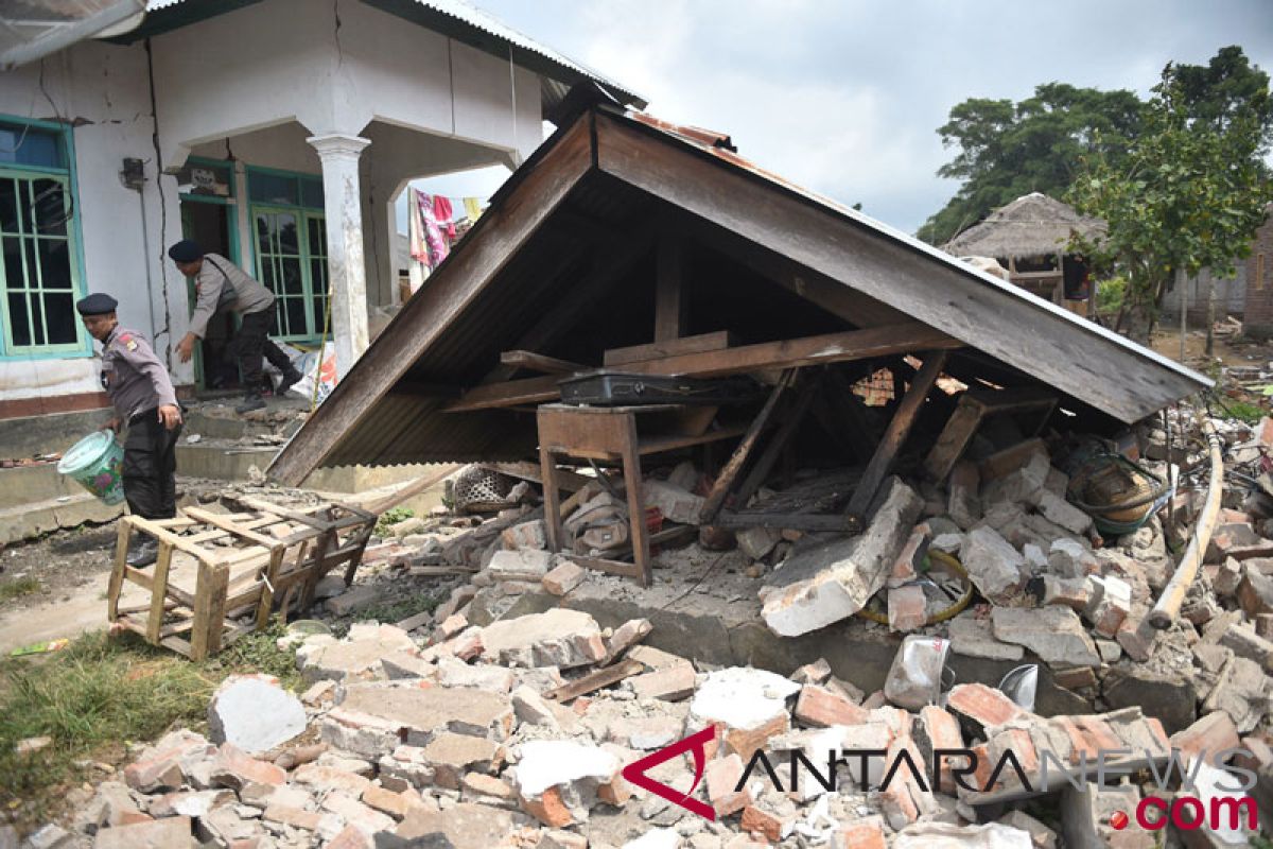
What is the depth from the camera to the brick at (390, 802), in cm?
292.6
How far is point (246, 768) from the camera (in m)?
3.109
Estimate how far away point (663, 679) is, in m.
3.619
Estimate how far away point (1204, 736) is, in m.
2.809
